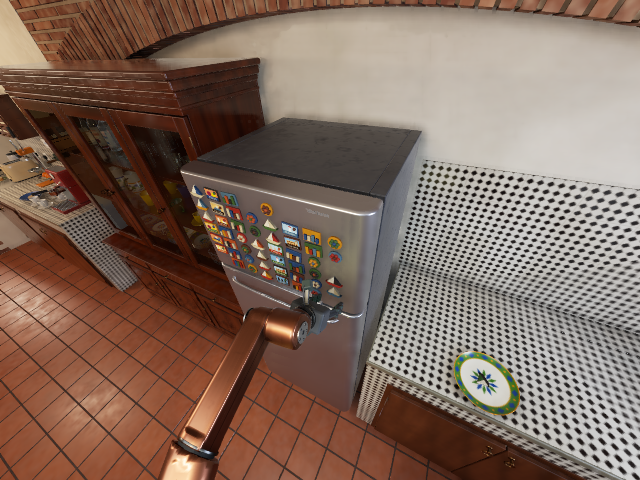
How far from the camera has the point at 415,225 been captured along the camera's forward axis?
1316 mm

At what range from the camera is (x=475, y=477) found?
4.237ft

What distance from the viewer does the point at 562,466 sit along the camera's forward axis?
0.889m

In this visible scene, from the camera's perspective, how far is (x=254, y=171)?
30.78 inches

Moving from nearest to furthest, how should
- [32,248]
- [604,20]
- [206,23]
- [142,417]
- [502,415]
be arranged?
1. [604,20]
2. [502,415]
3. [206,23]
4. [142,417]
5. [32,248]

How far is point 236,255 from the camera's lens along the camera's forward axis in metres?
0.956

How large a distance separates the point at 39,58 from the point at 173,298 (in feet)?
6.599

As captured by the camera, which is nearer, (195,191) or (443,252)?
(195,191)

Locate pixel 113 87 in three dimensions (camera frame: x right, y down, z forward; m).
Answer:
(-0.800, -0.591, 0.926)

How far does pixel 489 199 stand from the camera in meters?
1.068

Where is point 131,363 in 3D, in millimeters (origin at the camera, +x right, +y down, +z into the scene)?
(-1600, 1048, 2029)

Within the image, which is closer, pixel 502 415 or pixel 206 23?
pixel 502 415

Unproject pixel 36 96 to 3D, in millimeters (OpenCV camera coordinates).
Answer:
(-1521, -770, 1283)

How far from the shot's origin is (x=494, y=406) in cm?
92.6

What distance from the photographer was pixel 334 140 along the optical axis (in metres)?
0.957

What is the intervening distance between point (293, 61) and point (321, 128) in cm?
33.8

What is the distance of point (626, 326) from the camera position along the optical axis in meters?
1.133

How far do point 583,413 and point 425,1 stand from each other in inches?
60.50

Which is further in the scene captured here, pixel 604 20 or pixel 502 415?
pixel 502 415

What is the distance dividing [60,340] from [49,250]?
1.592m

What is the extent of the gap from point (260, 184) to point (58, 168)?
2.545 metres

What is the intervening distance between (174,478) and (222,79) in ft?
3.872

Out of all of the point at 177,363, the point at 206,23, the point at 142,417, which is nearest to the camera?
the point at 206,23
